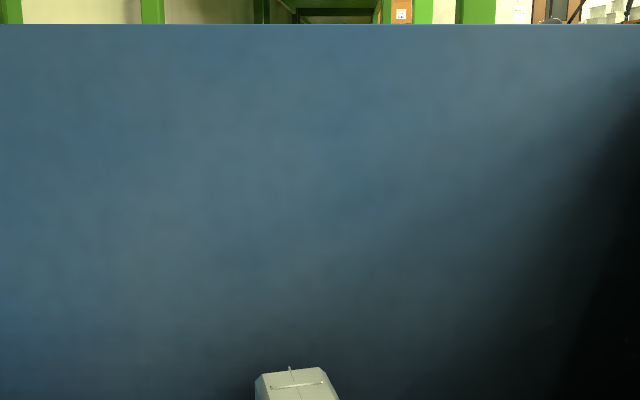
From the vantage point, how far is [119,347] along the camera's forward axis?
191mm

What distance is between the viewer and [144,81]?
0.172m

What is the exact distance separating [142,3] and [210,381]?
1325mm

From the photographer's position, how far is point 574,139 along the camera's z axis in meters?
0.169

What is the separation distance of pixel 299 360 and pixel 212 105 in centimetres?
8.4

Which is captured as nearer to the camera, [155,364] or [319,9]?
[155,364]

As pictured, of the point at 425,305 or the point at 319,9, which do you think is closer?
the point at 425,305

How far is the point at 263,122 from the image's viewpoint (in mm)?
172

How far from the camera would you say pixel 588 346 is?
7.17 inches

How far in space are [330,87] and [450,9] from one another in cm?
1232.1

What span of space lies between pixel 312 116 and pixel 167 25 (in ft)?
0.159

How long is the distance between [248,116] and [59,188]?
0.206 feet

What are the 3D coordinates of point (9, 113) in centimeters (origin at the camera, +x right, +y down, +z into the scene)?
(-9.3, -2.6, 17.6)

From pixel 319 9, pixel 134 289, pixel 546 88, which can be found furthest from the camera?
pixel 319 9

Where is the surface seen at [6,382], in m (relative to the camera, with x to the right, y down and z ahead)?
(-0.104, 0.061, 0.196)

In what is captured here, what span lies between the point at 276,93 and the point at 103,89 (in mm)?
51

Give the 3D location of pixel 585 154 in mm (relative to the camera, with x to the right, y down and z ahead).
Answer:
(76, -13, 169)

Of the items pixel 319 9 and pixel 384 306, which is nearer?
pixel 384 306

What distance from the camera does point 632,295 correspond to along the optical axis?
0.584ft

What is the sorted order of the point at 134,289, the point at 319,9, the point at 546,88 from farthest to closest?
the point at 319,9, the point at 134,289, the point at 546,88

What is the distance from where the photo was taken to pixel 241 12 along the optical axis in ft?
9.040

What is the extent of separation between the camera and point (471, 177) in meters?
0.173

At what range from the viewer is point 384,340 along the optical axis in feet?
0.608
